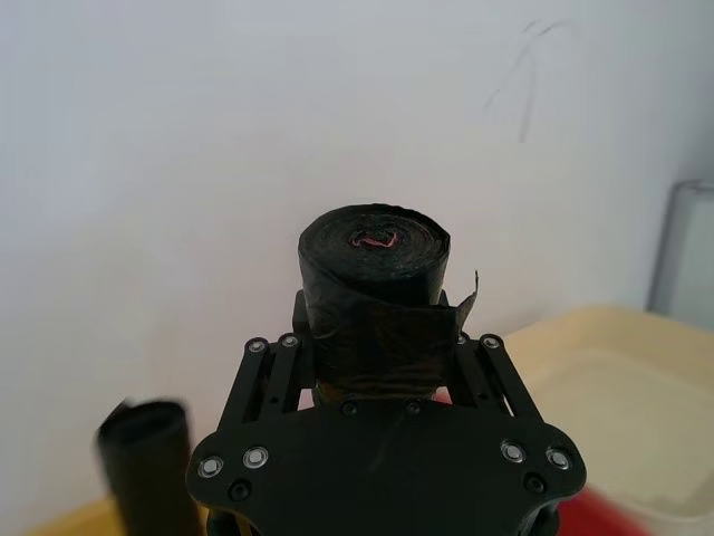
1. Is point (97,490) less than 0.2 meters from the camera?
no
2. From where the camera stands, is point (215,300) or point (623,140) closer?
point (215,300)
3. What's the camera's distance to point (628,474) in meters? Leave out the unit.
0.48
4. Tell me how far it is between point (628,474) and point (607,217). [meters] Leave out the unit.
0.40
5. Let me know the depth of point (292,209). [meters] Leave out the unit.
0.40
